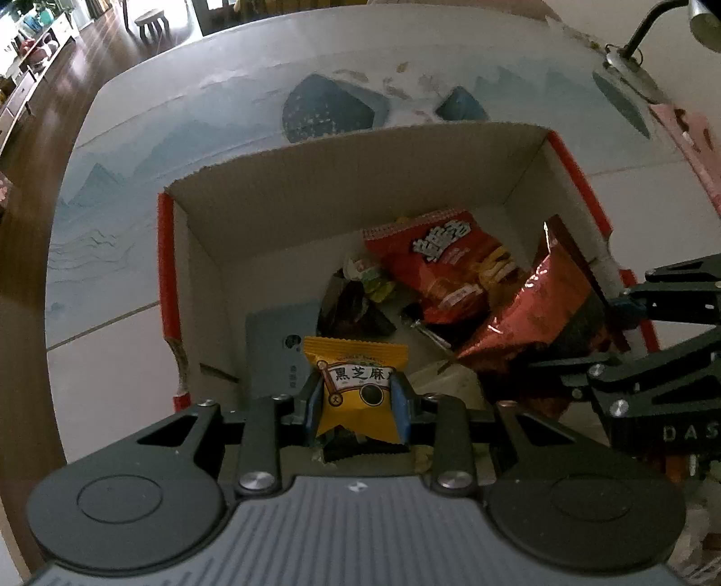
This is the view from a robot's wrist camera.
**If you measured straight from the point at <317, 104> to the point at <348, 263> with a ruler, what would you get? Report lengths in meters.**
The Euclidean distance from the point at <317, 104> to the point at <348, 263> measures 0.212 meters.

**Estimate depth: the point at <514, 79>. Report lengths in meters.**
Measured from the camera, the point at <514, 79> is 0.376 meters away.

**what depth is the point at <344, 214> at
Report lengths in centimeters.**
The distance between the lens and the point at <344, 214> is 25.0 centimeters.

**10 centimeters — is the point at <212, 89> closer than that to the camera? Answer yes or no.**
No

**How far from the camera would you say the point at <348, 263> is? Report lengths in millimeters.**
The distance from the camera to the point at <348, 263> is 252 millimeters.

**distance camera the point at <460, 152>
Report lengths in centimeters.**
The point at <460, 152> is at a depth of 21.3 centimeters.

